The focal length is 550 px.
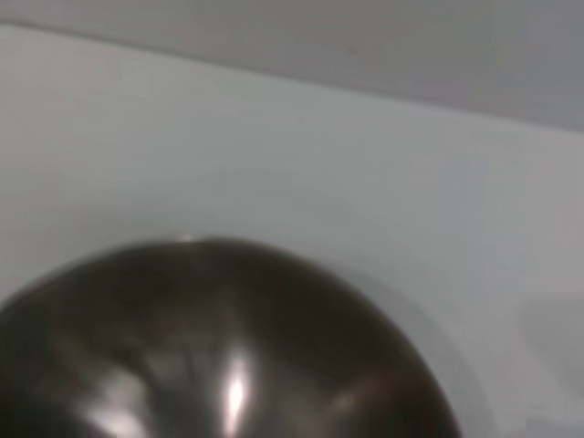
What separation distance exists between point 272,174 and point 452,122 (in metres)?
0.126

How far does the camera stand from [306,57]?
38.7 cm

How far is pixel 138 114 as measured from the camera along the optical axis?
39.1cm

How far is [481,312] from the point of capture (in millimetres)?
300

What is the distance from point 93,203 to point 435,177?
8.53 inches

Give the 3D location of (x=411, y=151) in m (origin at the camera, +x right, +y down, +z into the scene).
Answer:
(0.074, -0.045, 0.360)

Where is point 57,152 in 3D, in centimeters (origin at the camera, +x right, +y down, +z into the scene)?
(-16.3, -4.6, 37.6)

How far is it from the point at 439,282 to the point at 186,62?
248mm

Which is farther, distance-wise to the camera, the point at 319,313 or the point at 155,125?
the point at 155,125

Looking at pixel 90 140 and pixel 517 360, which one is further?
pixel 90 140

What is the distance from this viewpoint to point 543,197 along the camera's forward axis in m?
0.337

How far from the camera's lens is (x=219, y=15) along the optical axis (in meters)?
0.378

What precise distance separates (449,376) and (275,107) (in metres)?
0.211

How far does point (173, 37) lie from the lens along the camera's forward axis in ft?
1.340

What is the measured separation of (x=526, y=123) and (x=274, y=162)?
6.69 inches

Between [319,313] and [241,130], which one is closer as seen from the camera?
[319,313]

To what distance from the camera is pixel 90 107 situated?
15.62 inches

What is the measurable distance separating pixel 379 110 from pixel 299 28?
0.076 m

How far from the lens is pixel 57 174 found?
36.6 cm

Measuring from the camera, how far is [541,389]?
27.8cm

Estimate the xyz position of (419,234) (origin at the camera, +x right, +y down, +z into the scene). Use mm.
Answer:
(72, 8, 328)
